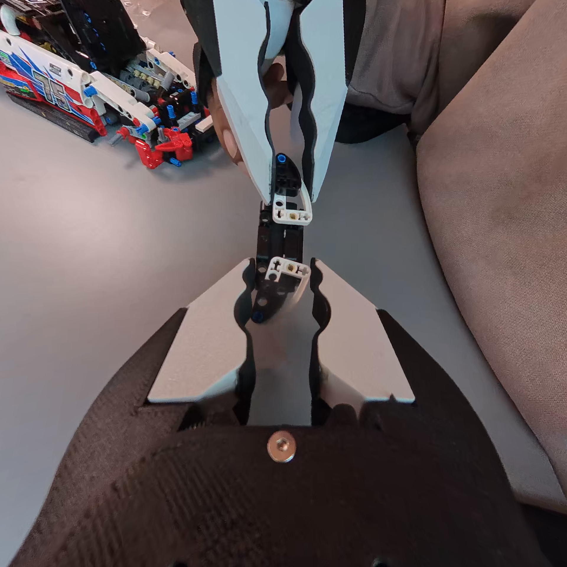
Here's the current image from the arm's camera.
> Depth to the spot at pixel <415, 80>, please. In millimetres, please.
~263 mm
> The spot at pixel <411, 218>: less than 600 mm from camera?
yes
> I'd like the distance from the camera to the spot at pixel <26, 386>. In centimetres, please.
~13.1 cm
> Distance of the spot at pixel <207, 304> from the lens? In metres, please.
~0.096 m
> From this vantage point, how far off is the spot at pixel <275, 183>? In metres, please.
~0.137 m
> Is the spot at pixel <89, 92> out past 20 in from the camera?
no
